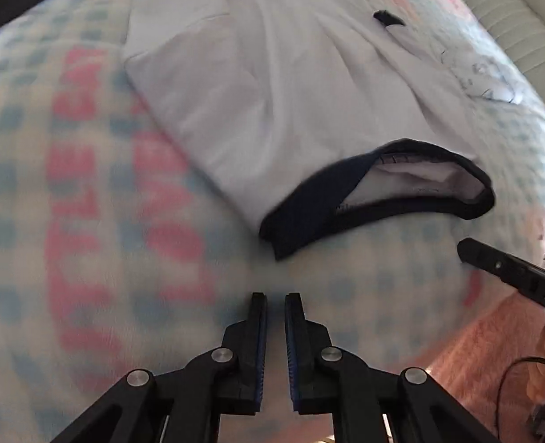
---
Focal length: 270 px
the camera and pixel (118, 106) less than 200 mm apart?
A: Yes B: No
A: Yes
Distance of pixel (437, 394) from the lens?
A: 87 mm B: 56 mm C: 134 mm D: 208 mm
B: 56 mm
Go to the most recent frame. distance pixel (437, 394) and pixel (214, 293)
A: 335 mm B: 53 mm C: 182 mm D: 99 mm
D: 99 mm
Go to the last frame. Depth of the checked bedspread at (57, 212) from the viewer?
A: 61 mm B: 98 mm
B: 98 mm
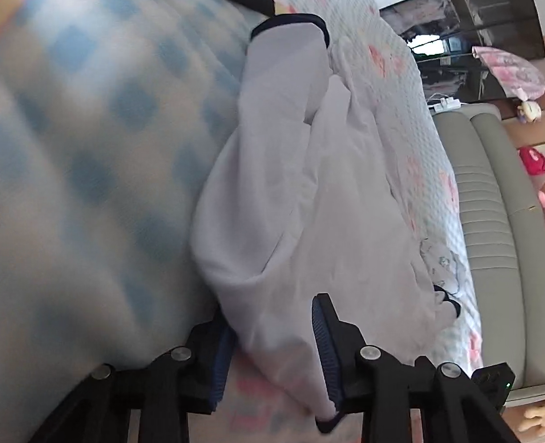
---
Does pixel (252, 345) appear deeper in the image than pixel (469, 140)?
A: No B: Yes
A: No
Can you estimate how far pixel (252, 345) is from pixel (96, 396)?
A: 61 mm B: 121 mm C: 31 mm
A: 61 mm
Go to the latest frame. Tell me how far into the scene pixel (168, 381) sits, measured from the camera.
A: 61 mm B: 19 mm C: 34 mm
A: 61 mm
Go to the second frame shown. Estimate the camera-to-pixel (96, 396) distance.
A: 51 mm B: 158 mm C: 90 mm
A: 51 mm
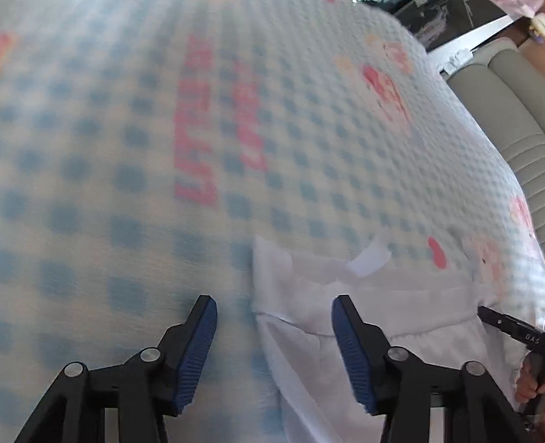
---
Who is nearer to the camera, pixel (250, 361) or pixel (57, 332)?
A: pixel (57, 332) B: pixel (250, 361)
A: pixel (57, 332)
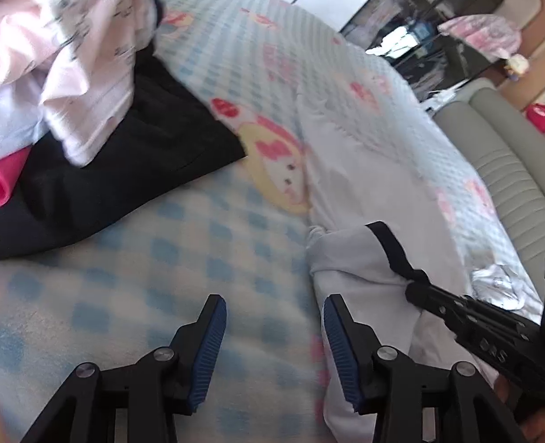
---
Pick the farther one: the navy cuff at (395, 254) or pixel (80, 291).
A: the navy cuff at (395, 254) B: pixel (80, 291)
A: the navy cuff at (395, 254)
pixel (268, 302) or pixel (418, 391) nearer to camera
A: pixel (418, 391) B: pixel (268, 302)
A: pixel (418, 391)
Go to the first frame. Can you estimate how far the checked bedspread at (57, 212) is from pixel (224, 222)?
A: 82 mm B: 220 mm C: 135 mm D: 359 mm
A: 82 mm
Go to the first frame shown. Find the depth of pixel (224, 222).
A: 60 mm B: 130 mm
B: 130 mm
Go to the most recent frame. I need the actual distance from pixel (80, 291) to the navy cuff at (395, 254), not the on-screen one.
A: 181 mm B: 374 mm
A: 181 mm
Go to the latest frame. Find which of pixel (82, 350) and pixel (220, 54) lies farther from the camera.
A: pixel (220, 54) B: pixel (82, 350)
A: pixel (220, 54)
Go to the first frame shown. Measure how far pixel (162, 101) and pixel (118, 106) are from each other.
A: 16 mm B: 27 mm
B: 27 mm
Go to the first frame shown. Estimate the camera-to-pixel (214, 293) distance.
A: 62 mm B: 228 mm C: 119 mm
C: 119 mm
